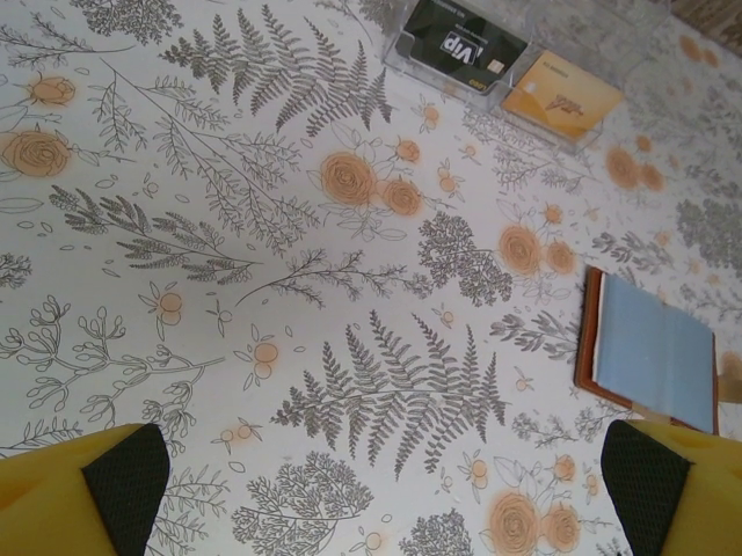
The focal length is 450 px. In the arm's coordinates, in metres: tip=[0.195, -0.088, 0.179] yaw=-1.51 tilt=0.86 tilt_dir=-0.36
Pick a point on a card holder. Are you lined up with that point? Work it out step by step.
Card holder: at (655, 353)
Spot straight below the gripper: (248, 432)
Gap right in the image ~ 0.321 m
Gap up in the image ~ 0.055 m
Image right, in the arm's axes = (cos(yaw), sin(yaw)) = (cos(-1.51), sin(-1.51)) = (0.061, -0.998)
Image up, in the arm's axes = (-sin(yaw), cos(yaw)) = (0.998, 0.061)
Move = gap right * image right + gap up * image up = 0.321 * (0.061, -0.998) + 0.055 * (0.998, 0.061) = (0.074, -0.317) m
Target = tip + move = (0.195, -0.088) + (0.074, -0.317) = (0.269, -0.405) m
Distance to move = sqrt(0.074**2 + (-0.317)**2) = 0.326 m
Lined up (within 0.02 m)? 0.326 >= 0.02, so no
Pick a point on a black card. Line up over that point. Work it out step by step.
Black card: at (458, 41)
Spot straight below the gripper: (248, 432)
Gap right in the image ~ 0.128 m
Gap up in the image ~ 0.277 m
Image right, in the arm's axes = (cos(yaw), sin(yaw)) = (cos(-1.51), sin(-1.51)) = (0.061, -0.998)
Image up, in the arm's axes = (-sin(yaw), cos(yaw)) = (0.998, 0.061)
Move = gap right * image right + gap up * image up = 0.128 * (0.061, -0.998) + 0.277 * (0.998, 0.061) = (0.284, -0.111) m
Target = tip + move = (0.195, -0.088) + (0.284, -0.111) = (0.479, -0.199) m
Distance to move = sqrt(0.284**2 + (-0.111)**2) = 0.305 m
Lined up before moving (within 0.02 m)? 0.305 >= 0.02, so no
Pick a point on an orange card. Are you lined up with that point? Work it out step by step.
Orange card: at (562, 99)
Spot straight below the gripper: (248, 432)
Gap right in the image ~ 0.231 m
Gap up in the image ~ 0.258 m
Image right, in the arm's axes = (cos(yaw), sin(yaw)) = (cos(-1.51), sin(-1.51)) = (0.061, -0.998)
Image up, in the arm's axes = (-sin(yaw), cos(yaw)) = (0.998, 0.061)
Move = gap right * image right + gap up * image up = 0.231 * (0.061, -0.998) + 0.258 * (0.998, 0.061) = (0.272, -0.215) m
Target = tip + move = (0.195, -0.088) + (0.272, -0.215) = (0.467, -0.303) m
Distance to move = sqrt(0.272**2 + (-0.215)**2) = 0.347 m
Lined up (within 0.02 m)? 0.347 >= 0.02, so no
